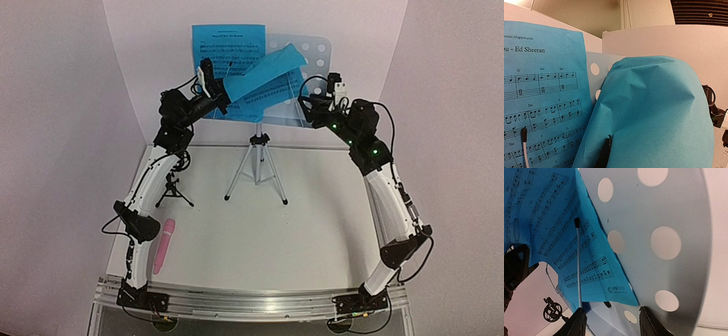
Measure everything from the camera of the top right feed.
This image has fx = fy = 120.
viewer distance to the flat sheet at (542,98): 108 millimetres
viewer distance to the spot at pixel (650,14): 1095 millimetres
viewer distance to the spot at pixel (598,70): 174 millimetres
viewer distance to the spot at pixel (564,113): 126 millimetres
